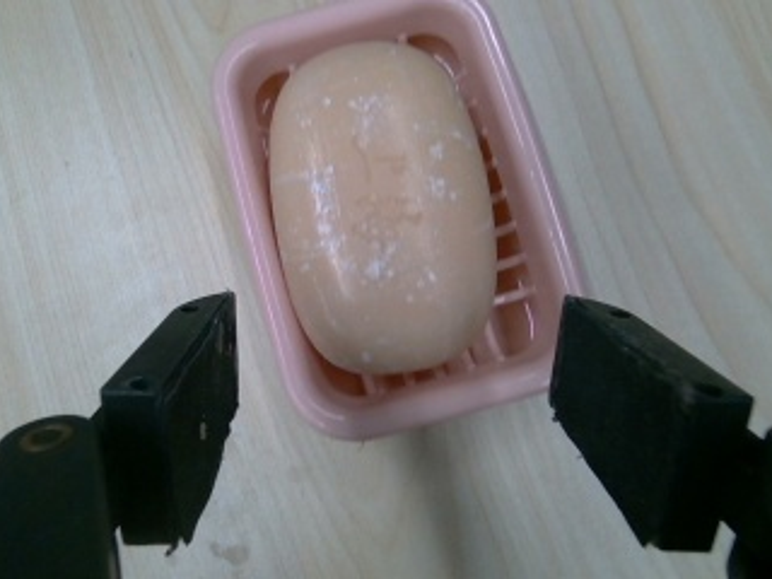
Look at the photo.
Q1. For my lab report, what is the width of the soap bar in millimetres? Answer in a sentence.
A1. The real width of the soap bar is roughly 56 mm.

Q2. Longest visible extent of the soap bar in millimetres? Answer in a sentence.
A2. In the real world, the longest dimension of the soap bar is about 90 mm.

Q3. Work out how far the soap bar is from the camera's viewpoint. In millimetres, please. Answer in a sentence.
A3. The soap bar is at a depth of 133 mm.

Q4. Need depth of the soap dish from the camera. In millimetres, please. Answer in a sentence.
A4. In camera coordinates, the soap dish has a depth of 148 mm.

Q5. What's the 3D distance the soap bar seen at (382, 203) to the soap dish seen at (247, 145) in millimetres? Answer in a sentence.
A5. Measured point to point, the soap bar and the soap dish are 44 mm apart.

